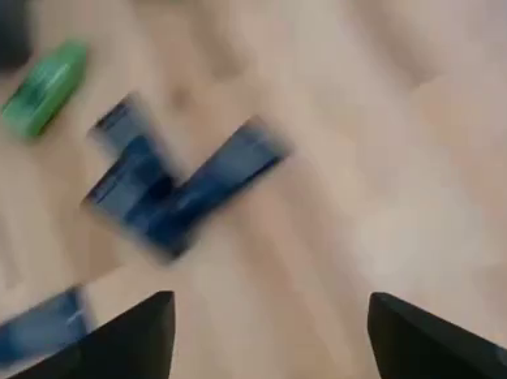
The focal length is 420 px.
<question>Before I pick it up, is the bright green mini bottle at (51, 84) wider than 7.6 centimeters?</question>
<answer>No</answer>
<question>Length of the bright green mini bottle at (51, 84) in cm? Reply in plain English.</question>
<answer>The true length of the bright green mini bottle at (51, 84), not its pixel size, is 10.0 centimeters.</answer>
